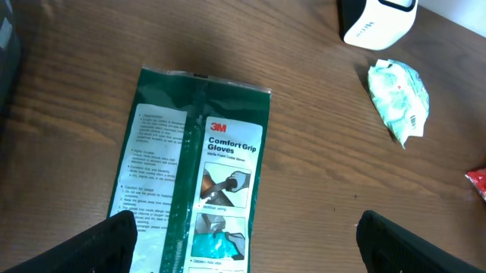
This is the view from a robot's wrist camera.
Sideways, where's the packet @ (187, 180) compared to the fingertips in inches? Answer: Left 2.1 inches
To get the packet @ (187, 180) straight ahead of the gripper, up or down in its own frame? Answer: Down
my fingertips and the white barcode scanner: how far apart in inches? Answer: 13.9 inches
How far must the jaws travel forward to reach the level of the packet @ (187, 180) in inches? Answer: 4.6 inches
